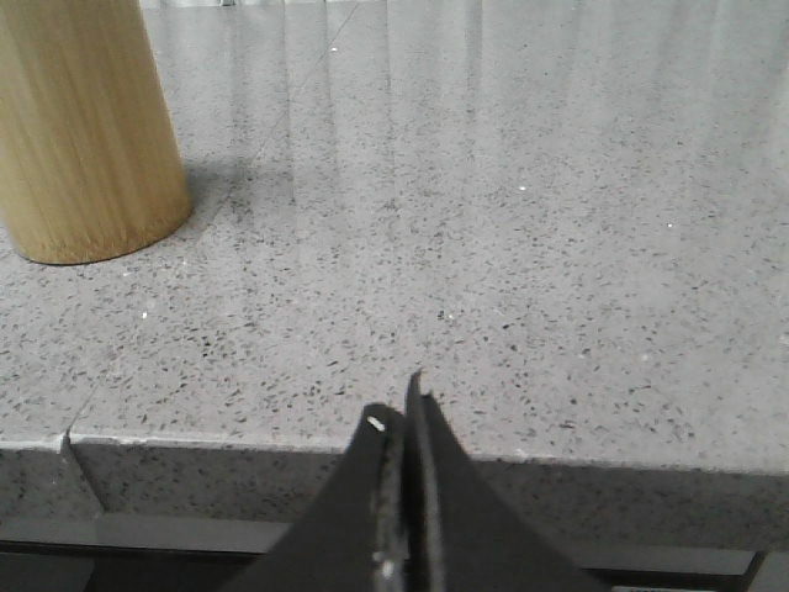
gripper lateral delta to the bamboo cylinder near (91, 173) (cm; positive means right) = -12
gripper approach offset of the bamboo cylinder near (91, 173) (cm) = 15
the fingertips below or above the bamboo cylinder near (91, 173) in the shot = below
